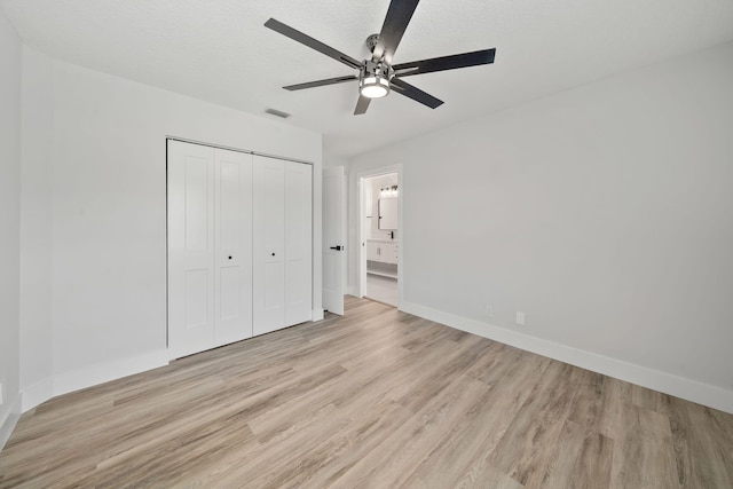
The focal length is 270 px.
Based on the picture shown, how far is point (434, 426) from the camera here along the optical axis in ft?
6.04

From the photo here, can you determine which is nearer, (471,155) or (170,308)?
(170,308)

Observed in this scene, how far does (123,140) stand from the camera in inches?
94.6

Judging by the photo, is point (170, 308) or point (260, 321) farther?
point (260, 321)

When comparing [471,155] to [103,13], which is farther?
[471,155]

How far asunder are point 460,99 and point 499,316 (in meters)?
2.43

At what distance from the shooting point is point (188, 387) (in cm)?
228

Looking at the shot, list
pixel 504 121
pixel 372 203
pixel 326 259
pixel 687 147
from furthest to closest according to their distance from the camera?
pixel 372 203 → pixel 326 259 → pixel 504 121 → pixel 687 147

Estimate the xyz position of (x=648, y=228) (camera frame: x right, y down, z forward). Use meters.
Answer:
(2.34, -0.13, 2.27)

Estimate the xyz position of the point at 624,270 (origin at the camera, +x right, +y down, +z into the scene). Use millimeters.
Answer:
(2248, 229, 2385)

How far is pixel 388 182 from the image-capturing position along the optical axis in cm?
735

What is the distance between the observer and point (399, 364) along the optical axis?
8.70 ft

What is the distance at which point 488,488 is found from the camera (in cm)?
140

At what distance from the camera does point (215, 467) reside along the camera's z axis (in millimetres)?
1517

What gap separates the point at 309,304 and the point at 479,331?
222 cm

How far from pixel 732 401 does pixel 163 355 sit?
4587 millimetres

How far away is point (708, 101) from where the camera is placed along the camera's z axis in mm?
2031

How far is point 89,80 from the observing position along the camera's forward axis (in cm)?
226

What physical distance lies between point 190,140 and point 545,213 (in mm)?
3697

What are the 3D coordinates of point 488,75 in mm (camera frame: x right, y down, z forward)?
(1048, -1456, 2354)

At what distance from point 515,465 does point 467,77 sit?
9.26 feet

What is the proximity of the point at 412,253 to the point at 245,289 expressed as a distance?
7.68ft

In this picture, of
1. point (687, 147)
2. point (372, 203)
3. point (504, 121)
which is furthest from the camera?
point (372, 203)
